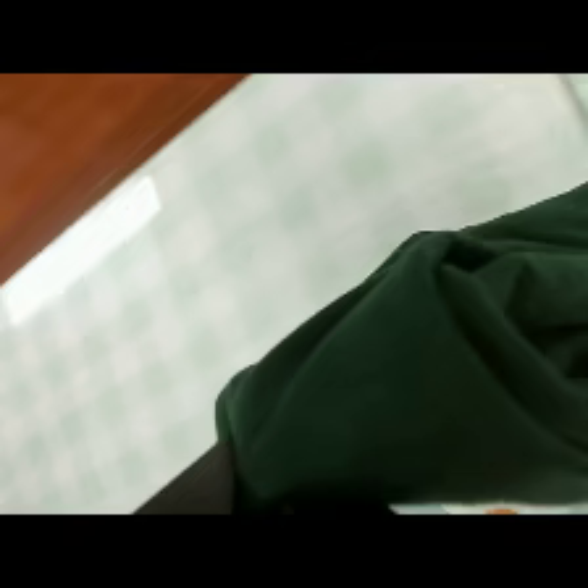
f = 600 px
Prompt: What depth does the camera see the surface at 292,150 at? Give it in cm. No need to be exact. Format: JSON
Response: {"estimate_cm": 61}

Prompt: Compute the norm of the vector from the surface at 292,150 to the surface at 282,208. Give it in cm. No need to be exact. Format: JSON
Response: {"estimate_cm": 6}

Prompt: For this image, determine the depth of the surface at 171,177. Give it in cm. No need to be exact. Format: JSON
Response: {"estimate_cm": 69}

Prompt: closer one? the surface at 179,458 / the surface at 360,135
Format: JSON
Response: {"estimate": "surface at 360,135"}

